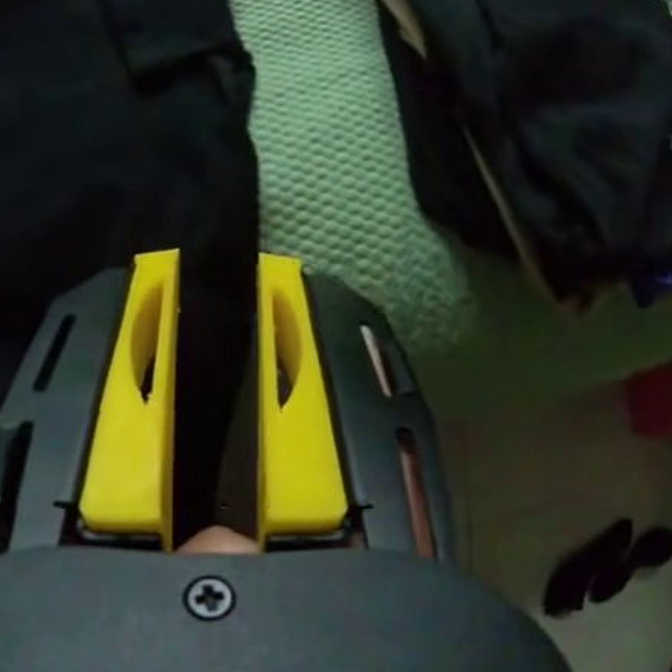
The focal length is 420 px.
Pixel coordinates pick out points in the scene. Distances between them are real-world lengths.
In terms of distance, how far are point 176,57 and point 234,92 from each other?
4.4cm

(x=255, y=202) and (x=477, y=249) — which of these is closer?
(x=255, y=202)

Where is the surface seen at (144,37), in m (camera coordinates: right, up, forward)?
(-0.109, 0.181, 0.198)

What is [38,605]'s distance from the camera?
0.131 ft

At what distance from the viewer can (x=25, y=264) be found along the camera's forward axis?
0.552 feet

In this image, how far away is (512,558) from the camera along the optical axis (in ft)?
2.413

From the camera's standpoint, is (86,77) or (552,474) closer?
(86,77)

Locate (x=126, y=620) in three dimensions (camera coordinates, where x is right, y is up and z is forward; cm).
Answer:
(-2.3, -3.7, 4.3)

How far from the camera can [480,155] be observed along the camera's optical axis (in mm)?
185

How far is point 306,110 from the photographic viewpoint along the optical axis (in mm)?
211

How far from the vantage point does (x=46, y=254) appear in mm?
172

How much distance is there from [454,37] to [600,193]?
0.098m

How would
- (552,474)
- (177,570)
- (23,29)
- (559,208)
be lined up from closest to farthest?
1. (177,570)
2. (559,208)
3. (23,29)
4. (552,474)

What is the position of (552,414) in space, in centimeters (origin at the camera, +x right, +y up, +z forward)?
(42.5, -15.8, 79.6)

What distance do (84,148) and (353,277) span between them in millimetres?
158

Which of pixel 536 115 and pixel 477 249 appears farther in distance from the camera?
pixel 477 249

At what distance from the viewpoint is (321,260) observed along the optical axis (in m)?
0.205

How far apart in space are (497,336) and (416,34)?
0.174 metres

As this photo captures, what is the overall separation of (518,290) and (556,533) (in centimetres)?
75.4

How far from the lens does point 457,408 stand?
256 millimetres

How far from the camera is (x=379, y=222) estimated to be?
210mm

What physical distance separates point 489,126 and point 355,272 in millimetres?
92

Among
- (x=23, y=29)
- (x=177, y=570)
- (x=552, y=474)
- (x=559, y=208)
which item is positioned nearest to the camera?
(x=177, y=570)
